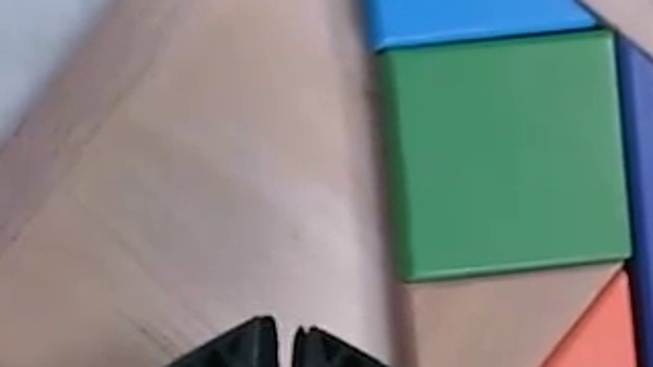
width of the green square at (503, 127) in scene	4 centimeters
